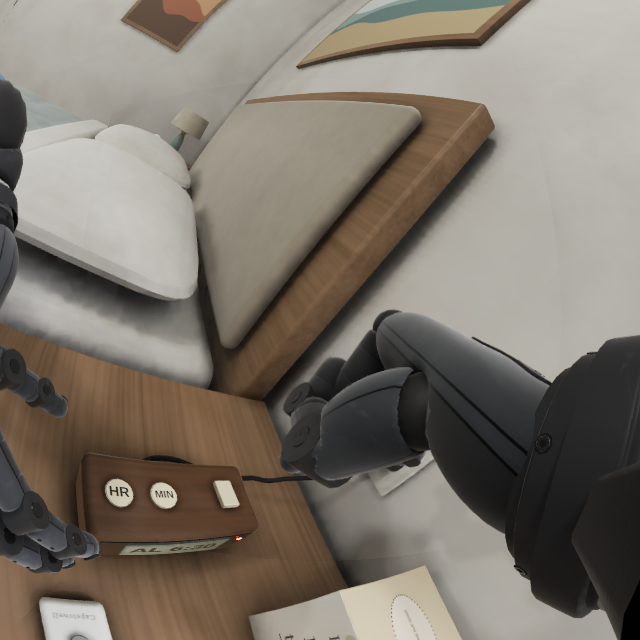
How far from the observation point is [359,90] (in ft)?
2.202

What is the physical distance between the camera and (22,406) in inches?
7.24

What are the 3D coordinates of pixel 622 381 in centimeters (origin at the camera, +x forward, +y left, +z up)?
(3.2, -5.0, -1.0)

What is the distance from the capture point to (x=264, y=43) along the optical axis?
164.6 centimetres

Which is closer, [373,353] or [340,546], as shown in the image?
[373,353]

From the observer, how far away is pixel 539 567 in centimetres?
3.1

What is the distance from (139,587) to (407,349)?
271mm

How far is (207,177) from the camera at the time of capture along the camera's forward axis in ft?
3.297

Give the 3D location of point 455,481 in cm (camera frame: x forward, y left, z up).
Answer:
(6.0, -3.2, -3.8)

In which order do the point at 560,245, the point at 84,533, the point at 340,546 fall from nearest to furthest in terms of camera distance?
the point at 84,533 < the point at 560,245 < the point at 340,546

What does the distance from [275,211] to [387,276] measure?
224 millimetres

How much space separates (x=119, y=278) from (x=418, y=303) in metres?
0.392

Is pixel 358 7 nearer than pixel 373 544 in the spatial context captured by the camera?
No

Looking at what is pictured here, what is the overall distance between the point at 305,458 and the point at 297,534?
291mm

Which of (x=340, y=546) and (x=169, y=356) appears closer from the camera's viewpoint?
(x=340, y=546)

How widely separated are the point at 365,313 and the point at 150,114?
7.791 feet

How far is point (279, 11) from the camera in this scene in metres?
1.489

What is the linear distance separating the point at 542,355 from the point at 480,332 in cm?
7.4

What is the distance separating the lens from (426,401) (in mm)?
79

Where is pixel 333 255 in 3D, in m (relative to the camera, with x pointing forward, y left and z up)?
(0.405, -0.018, 0.087)

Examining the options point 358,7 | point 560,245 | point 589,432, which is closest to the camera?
point 589,432

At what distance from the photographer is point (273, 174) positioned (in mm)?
564

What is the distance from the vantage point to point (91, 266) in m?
0.320
